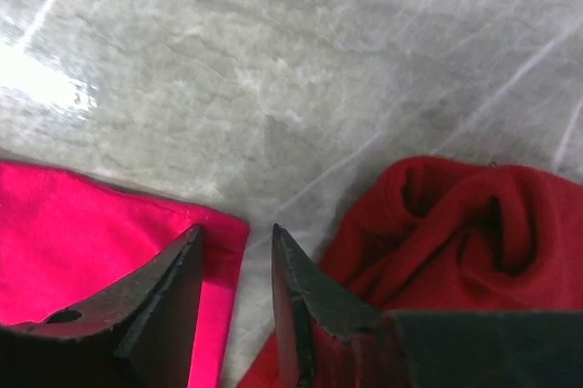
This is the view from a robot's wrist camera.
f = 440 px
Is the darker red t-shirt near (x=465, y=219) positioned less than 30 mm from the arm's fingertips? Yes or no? No.
